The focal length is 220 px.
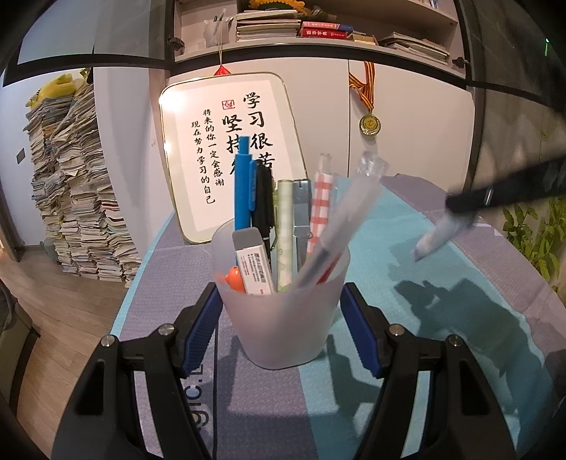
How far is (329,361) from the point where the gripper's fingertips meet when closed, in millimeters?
73

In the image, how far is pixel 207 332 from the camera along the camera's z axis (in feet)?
0.29

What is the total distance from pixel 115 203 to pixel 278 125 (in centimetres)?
77.9

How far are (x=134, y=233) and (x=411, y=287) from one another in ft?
2.66

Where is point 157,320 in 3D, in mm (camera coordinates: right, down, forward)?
(-122, 86, 170)

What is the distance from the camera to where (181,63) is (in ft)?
1.44

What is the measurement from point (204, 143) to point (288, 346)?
0.26m

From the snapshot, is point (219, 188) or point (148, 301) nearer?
point (148, 301)

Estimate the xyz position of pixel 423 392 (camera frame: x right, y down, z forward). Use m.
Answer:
(0.102, 0.118, 0.100)

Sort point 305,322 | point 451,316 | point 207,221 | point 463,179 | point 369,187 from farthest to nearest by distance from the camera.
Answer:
point 463,179
point 207,221
point 451,316
point 305,322
point 369,187

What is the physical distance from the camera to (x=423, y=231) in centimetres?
27.4

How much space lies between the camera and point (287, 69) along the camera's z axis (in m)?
0.46

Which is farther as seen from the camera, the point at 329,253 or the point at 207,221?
the point at 207,221

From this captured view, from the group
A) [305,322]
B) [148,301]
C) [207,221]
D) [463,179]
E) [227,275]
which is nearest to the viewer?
[305,322]

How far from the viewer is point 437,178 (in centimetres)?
63.8

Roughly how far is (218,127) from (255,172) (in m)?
0.20

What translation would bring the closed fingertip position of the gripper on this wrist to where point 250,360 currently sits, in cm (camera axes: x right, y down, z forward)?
(-2.6, 6.4, 1.3)

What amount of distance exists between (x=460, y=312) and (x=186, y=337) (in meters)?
0.23

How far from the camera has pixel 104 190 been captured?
63.6cm

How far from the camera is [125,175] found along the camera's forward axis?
1.744 ft

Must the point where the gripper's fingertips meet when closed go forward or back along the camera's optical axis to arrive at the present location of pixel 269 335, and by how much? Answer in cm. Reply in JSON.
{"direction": "back", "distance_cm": 2.9}

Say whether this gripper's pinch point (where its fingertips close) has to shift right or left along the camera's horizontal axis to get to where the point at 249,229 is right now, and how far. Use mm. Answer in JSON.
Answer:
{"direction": "left", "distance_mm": 18}

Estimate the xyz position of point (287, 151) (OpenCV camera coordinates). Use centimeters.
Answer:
(0.5, -11.6, 30.2)

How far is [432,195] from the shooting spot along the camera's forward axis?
379 millimetres

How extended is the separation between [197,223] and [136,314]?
0.463 ft

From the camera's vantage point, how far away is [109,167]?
51.0cm

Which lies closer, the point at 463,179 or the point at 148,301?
the point at 148,301
